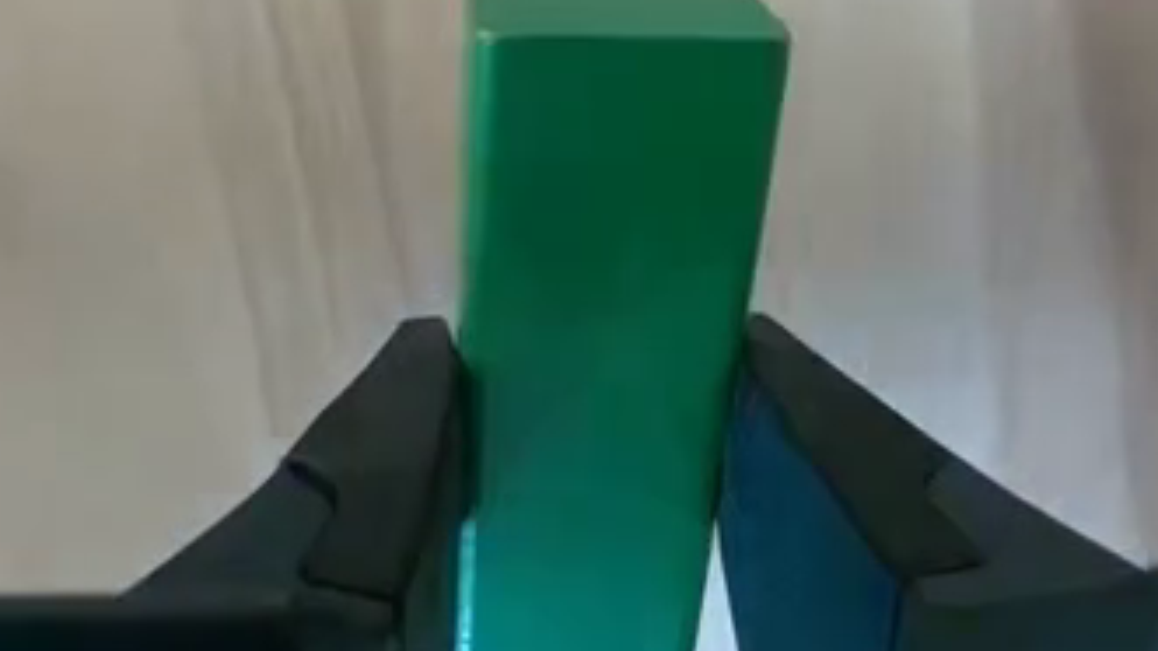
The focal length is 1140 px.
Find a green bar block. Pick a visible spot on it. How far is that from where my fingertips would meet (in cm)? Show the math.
Where the fingertips would meet: at (587, 380), depth: about 11.0 cm
Green bar block: at (627, 71), depth: about 8.3 cm
Forward = object depth - fingertip depth = 8.3 - 11.0 = -2.7 cm
Right of the fingertips: about 0.0 cm
Down from the fingertips: about -2.7 cm
Total distance = sqrt(forward^2 + right^2 + down^2) = sqrt((-2.7)^2 + 0.0^2 + (-2.7)^2) = 3.8 cm
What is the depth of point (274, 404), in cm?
14.4
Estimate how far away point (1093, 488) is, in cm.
13.1
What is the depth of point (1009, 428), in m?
0.131
